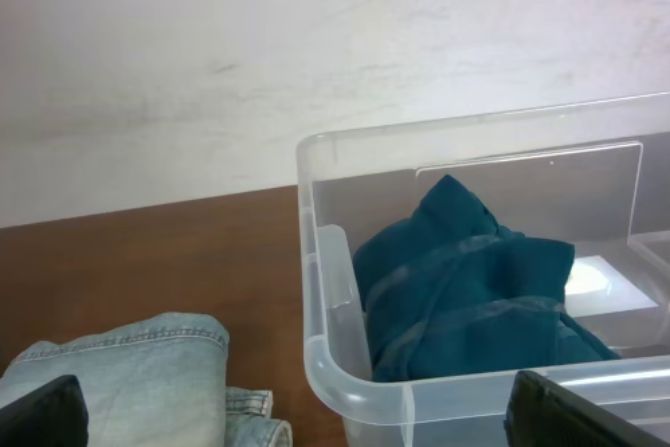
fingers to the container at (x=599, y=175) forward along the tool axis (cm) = 29.3
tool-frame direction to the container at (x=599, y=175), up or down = down
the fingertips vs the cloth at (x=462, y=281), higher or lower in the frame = lower
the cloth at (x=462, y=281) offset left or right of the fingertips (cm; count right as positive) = 10.3
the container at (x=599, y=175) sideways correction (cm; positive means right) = 25.9
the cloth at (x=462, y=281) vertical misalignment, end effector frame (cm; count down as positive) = 7.1
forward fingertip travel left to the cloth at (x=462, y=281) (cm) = 16.8
